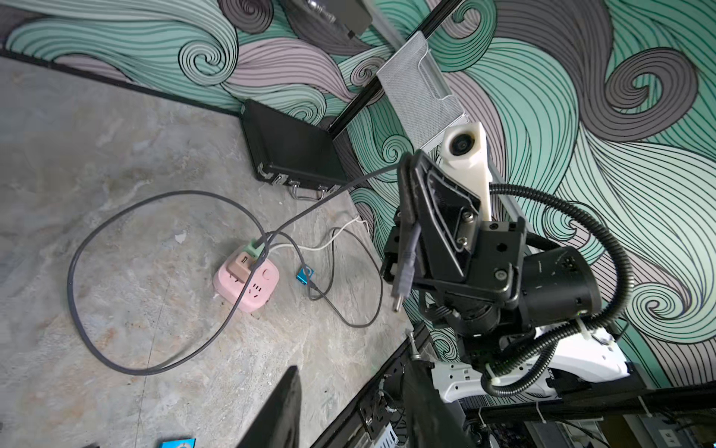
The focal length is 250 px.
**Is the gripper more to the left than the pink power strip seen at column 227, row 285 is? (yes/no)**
No.

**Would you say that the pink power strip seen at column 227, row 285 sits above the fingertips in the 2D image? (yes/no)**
Yes.

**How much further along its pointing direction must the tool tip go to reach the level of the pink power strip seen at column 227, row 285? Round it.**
28 cm.

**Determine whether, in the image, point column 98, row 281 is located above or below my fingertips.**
Above.

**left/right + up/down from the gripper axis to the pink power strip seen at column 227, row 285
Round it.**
Left: 21 cm; down: 19 cm.

